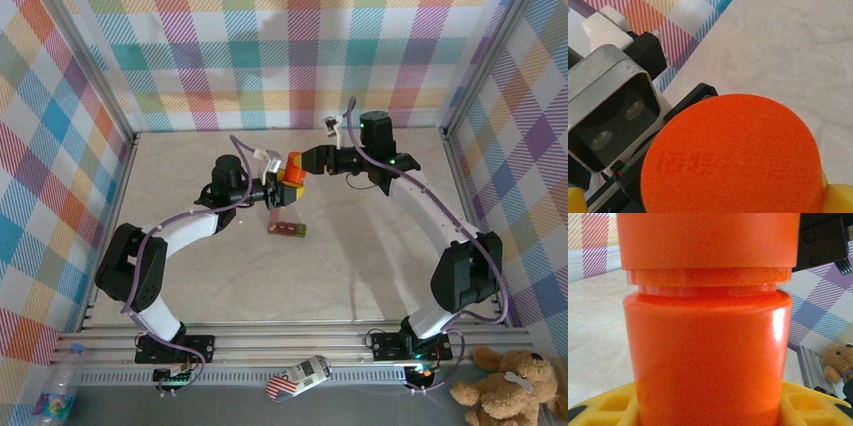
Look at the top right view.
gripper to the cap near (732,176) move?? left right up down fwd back 0.8 cm right, 1.4 cm up, 0.3 cm back.
